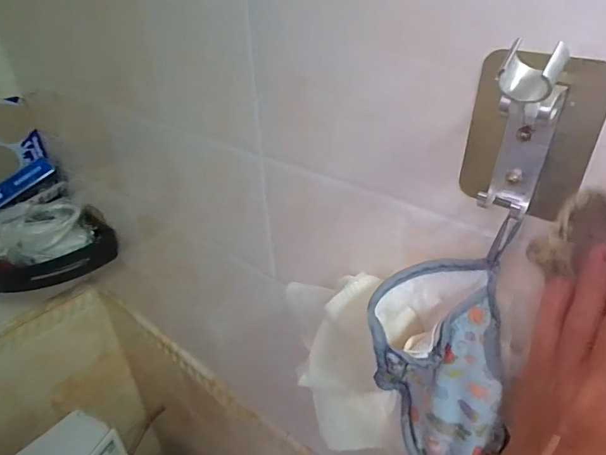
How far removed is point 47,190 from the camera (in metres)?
0.737

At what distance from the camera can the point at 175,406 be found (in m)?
1.029

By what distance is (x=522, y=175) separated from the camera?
0.850ft

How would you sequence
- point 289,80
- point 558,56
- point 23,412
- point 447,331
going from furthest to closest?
point 23,412 > point 289,80 > point 447,331 > point 558,56

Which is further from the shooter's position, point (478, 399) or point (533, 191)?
point (478, 399)

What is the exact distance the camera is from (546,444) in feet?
0.837

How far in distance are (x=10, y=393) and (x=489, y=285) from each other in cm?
98.9

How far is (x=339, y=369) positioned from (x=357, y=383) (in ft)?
0.068

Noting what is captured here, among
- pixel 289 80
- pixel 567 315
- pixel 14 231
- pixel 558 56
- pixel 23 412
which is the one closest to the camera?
pixel 558 56

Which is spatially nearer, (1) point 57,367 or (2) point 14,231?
(2) point 14,231

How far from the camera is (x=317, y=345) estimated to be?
351mm

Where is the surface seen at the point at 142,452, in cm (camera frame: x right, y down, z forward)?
(-40.8, 57.1, 110.5)

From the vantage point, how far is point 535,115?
0.221 metres

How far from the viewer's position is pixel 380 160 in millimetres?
340

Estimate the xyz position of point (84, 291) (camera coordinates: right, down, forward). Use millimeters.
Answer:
(-457, 134, 908)

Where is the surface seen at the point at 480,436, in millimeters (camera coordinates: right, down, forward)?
(120, 140, 294)

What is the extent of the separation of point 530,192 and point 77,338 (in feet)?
3.161

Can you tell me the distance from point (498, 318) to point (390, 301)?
7.1cm

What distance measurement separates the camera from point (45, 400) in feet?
3.099

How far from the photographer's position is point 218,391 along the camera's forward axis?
72.6 centimetres

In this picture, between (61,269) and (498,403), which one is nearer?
(498,403)

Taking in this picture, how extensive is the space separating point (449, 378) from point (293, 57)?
0.267m

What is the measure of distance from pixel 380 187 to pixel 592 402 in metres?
0.193
